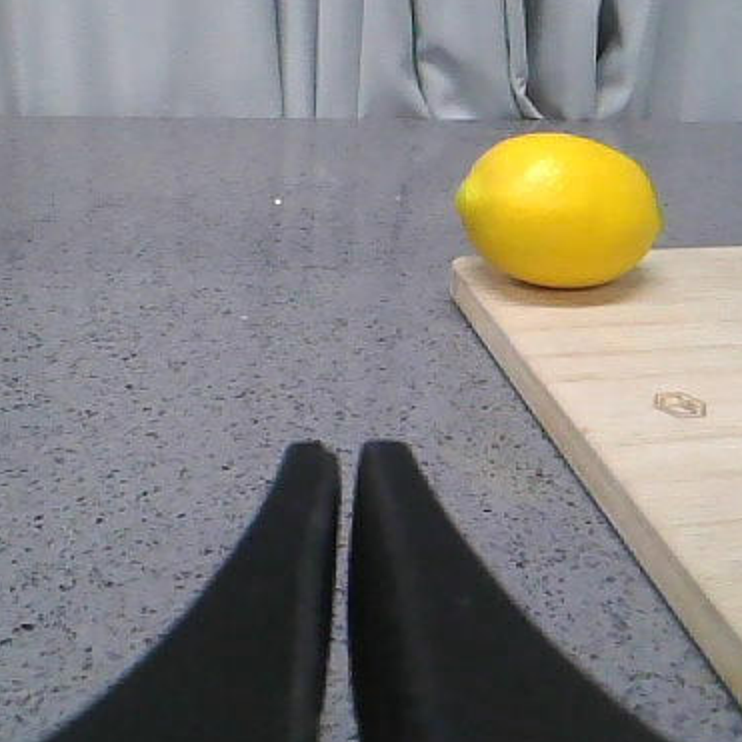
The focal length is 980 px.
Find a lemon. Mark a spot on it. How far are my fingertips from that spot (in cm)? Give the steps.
Where the fingertips would meet: pixel (346, 512), depth ≈ 11.6 cm
Lemon: pixel (559, 211), depth ≈ 38.2 cm
Ahead = object depth − fingertip depth = 38.2 − 11.6 = 26.6 cm
Right of the fingertips ≈ 8.2 cm
Down from the fingertips ≈ -4.1 cm
Distance = √(ahead² + right² + down²) = √(26.6² + 8.2² + (-4.1)²) = 28.1 cm
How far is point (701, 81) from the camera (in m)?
0.83
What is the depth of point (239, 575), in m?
0.08
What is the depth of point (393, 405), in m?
0.36
